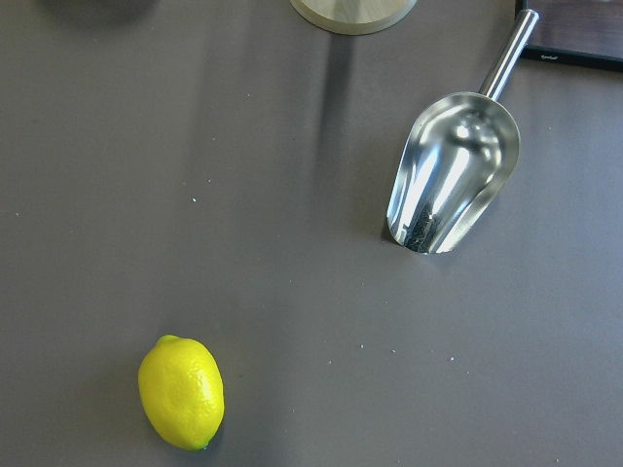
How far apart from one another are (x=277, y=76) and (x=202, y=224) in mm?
169

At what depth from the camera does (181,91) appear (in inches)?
17.80

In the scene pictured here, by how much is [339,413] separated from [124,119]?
34.7 centimetres

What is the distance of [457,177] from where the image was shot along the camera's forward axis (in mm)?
416

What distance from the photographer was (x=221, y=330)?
408 millimetres

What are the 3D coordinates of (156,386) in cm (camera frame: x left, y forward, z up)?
(11.9, 34.1, -11.7)

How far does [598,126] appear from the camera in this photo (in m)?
0.453

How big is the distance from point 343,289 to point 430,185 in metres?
0.126

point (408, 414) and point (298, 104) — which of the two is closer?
point (408, 414)

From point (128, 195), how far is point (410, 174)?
267 mm

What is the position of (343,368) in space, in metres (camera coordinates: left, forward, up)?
(-0.027, 0.403, -0.122)

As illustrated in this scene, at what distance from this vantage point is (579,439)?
0.395 m

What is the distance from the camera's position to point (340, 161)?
1.448 ft

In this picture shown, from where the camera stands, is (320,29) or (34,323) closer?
(34,323)

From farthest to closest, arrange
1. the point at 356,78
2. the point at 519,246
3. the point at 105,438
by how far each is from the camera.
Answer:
the point at 356,78 > the point at 519,246 > the point at 105,438

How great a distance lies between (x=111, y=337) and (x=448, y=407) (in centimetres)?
30.7

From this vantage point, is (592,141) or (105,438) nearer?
(105,438)

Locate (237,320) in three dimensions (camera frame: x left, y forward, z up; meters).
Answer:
(0.069, 0.410, -0.081)

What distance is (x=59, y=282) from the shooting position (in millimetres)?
413

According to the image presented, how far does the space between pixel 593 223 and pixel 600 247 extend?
0.024m

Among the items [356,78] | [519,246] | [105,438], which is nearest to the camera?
[105,438]

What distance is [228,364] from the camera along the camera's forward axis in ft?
1.320

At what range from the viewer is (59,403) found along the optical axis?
0.393 m
